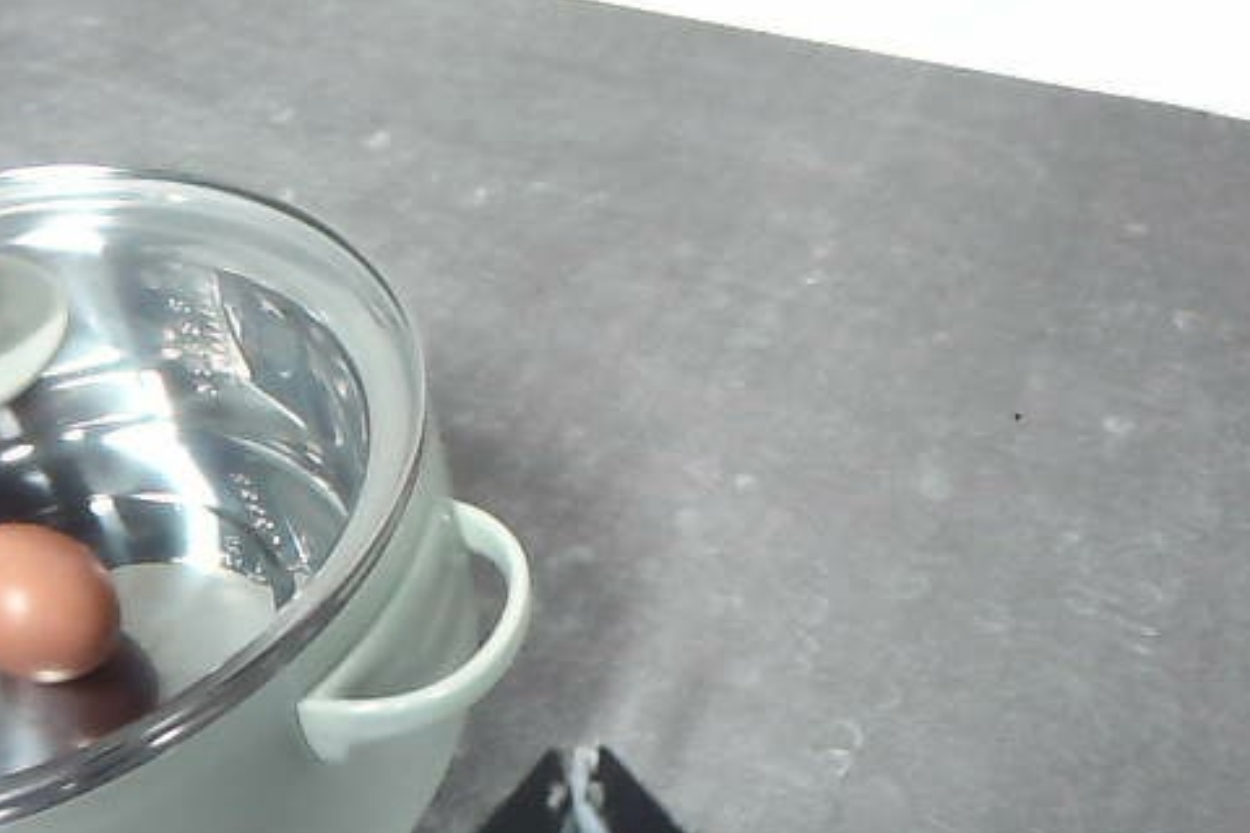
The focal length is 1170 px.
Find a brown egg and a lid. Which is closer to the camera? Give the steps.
Brown egg: pixel (27, 597), depth ~ 34.0 cm
Lid: pixel (154, 368), depth ~ 39.3 cm
Depths: 34.0 < 39.3
Answer: brown egg
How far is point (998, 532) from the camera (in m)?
0.454
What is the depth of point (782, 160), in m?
0.628
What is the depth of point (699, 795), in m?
0.386
